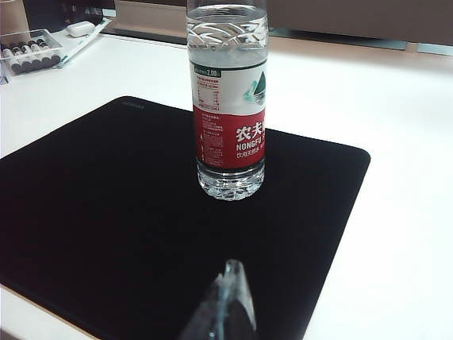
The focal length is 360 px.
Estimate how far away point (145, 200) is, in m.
0.332
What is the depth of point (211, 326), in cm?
23.0
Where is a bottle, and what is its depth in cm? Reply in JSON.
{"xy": [226, 4], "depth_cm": 25.5}
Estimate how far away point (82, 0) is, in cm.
86.6
